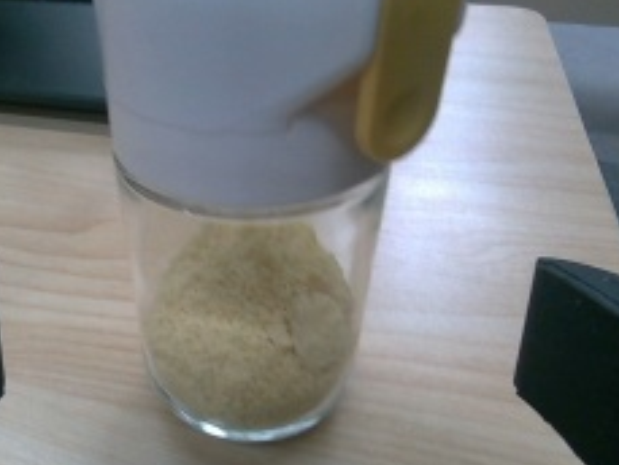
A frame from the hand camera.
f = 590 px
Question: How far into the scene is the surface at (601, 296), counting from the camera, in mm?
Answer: 87 mm

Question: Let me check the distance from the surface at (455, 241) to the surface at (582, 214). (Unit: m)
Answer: 0.059 m

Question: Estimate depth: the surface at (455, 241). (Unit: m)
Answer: 0.240 m

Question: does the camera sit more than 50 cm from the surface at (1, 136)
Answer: no

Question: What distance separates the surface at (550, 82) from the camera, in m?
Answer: 0.370 m

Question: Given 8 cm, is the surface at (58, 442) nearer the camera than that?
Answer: no

